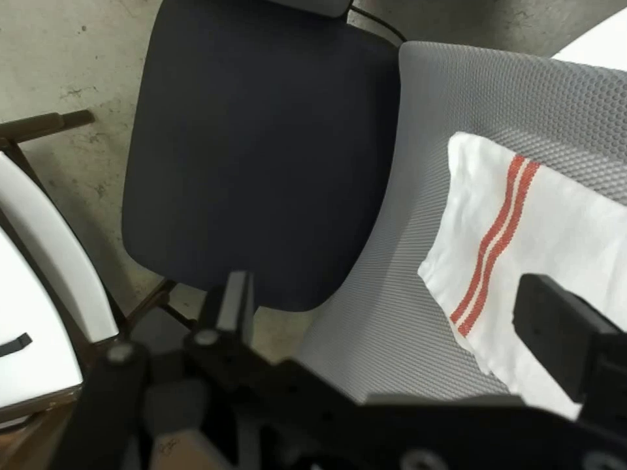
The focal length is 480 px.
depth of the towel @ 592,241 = 294 mm
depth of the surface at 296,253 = 858 mm
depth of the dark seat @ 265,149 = 807 mm
